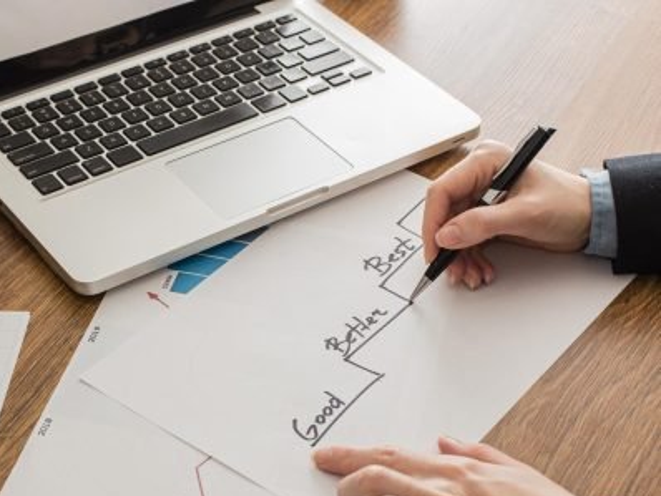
Input: depth of the laptop keyboard @ (168, 102)
A rough figure will do.
Output: That's 1.2m.
